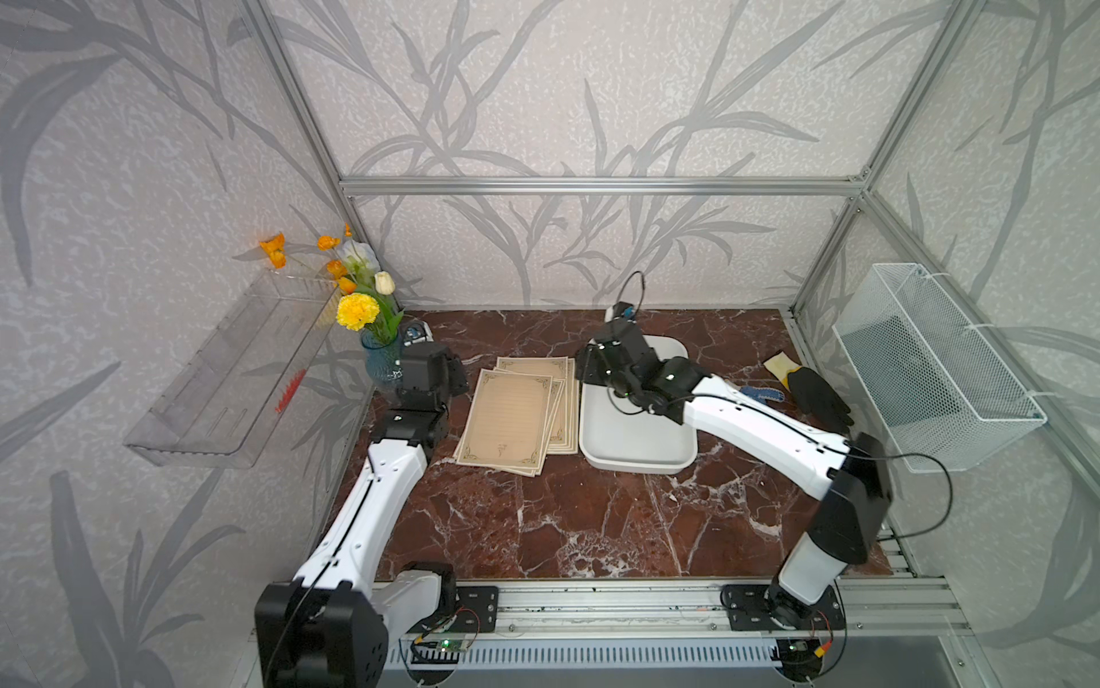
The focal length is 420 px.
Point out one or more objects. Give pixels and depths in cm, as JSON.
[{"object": "yellow orange artificial flowers", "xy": [364, 304], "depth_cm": 78.9}, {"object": "right circuit board with wires", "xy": [800, 659], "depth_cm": 73.3}, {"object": "red pen", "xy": [290, 391], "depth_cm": 67.1}, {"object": "aluminium cage frame", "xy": [860, 188], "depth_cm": 95.7}]
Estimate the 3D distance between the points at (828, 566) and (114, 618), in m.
0.898
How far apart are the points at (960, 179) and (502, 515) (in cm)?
106.1
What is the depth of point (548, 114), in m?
0.865
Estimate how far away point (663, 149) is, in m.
0.924
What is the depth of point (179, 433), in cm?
60.3
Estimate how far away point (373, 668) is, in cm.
41.9
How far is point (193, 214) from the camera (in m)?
0.626
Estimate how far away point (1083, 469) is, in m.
0.552
